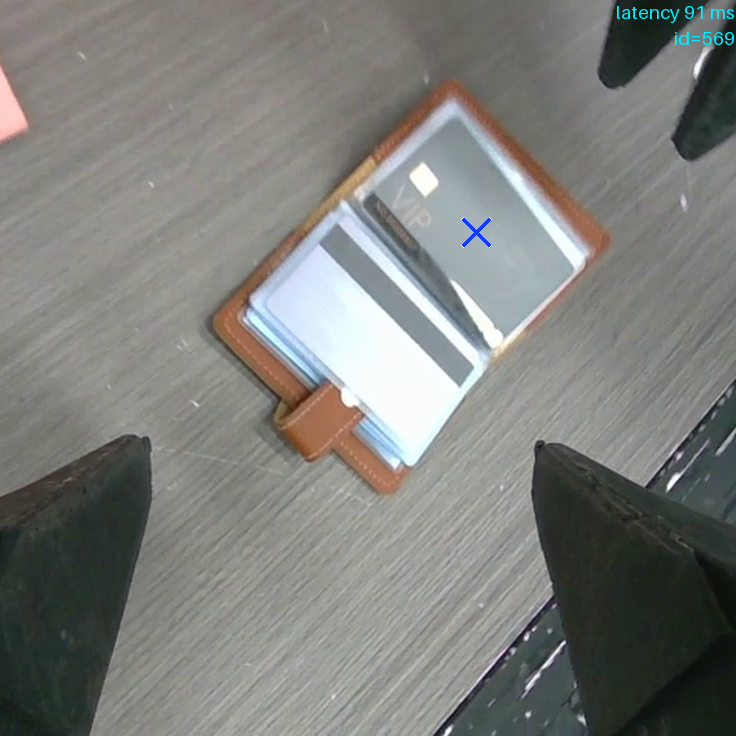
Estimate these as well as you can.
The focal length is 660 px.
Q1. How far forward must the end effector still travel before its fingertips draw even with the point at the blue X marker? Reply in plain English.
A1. Roughly 14.3cm.

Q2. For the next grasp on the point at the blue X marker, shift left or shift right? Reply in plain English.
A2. right

